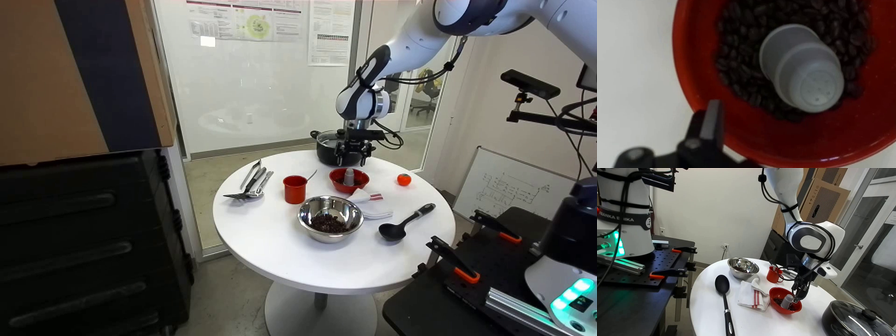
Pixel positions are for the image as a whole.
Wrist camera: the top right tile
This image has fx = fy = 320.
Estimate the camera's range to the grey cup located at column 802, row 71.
6.6 in.

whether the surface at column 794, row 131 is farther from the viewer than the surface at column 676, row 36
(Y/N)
Y.

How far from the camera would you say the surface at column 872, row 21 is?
9.1 in.

